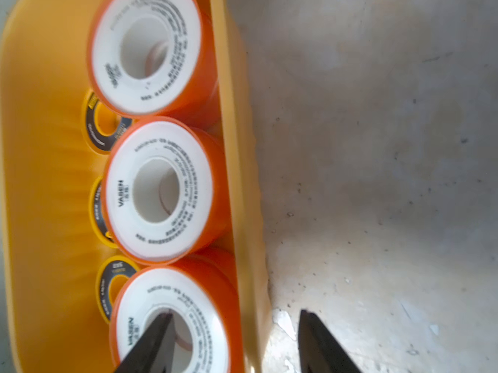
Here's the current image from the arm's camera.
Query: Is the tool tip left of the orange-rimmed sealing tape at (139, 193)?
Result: no
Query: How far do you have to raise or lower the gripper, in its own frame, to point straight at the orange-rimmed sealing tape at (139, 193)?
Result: 0.024 m up
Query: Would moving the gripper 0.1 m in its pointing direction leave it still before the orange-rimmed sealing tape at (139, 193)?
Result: no
